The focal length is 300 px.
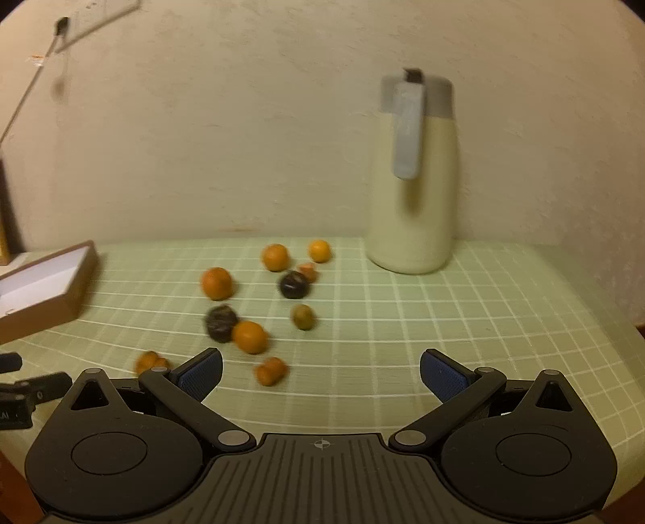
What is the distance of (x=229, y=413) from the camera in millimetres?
230

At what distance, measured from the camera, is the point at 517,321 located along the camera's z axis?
31.5 centimetres

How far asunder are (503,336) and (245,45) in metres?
0.541

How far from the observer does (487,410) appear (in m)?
0.072

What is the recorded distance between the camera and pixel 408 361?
278mm

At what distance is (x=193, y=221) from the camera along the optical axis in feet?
1.710

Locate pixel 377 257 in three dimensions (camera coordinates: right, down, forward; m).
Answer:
(0.075, -0.031, 0.415)

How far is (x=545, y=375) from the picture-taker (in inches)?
2.89

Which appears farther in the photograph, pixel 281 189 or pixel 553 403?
pixel 281 189

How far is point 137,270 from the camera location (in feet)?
1.401

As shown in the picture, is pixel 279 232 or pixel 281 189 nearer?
pixel 281 189

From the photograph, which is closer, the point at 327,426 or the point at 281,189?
the point at 327,426

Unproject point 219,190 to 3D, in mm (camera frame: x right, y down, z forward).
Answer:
(-181, -156, 489)

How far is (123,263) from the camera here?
0.446m

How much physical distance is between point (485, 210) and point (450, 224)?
172 millimetres

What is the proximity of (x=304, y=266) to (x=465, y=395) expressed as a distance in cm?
32.1

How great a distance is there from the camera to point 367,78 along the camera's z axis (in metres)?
0.377

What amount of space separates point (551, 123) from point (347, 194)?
414 millimetres

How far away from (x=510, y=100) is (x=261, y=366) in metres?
0.539

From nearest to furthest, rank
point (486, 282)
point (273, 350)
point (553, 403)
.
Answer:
point (553, 403), point (273, 350), point (486, 282)

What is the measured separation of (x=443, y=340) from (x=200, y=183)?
17.93 inches

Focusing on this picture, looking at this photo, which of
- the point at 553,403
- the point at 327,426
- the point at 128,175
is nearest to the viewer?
the point at 553,403

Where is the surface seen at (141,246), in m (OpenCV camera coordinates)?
(-0.346, -0.063, 0.495)
